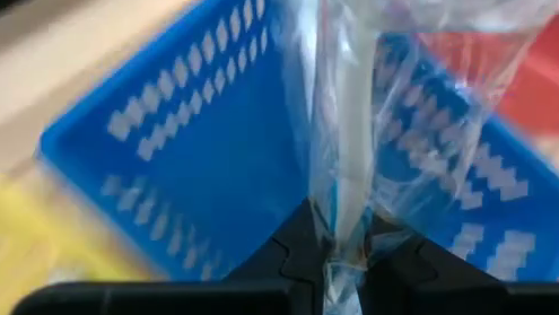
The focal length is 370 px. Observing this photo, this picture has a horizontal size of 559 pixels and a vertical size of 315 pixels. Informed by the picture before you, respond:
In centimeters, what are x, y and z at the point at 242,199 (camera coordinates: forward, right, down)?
(16.3, -1.6, 1.8)

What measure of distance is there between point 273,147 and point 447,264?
0.373ft

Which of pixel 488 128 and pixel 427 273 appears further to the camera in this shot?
pixel 488 128

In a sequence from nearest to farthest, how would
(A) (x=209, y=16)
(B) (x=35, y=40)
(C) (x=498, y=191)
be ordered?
(A) (x=209, y=16)
(C) (x=498, y=191)
(B) (x=35, y=40)

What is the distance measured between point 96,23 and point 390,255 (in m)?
0.17

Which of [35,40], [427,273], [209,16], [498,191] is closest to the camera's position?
[427,273]

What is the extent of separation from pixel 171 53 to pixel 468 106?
108mm

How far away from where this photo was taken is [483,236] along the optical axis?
0.479 feet

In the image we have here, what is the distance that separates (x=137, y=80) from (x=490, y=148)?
5.07 inches

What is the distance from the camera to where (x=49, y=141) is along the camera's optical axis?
0.345 ft

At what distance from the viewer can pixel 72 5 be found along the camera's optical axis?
16.9 cm

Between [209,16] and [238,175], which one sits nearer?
[209,16]

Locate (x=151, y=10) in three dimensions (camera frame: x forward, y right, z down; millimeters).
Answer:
(173, -59, -69)

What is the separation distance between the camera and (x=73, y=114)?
0.352 feet

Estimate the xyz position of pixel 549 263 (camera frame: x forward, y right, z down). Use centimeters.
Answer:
(12.0, 9.4, 3.7)

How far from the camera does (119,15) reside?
17.1 cm

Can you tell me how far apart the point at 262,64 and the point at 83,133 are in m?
0.09

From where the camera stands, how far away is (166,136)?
15.2 cm

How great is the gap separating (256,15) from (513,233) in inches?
5.28

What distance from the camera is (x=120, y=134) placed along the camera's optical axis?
5.04 inches

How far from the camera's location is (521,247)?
0.13m

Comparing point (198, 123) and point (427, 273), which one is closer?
point (427, 273)

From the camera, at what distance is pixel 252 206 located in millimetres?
164
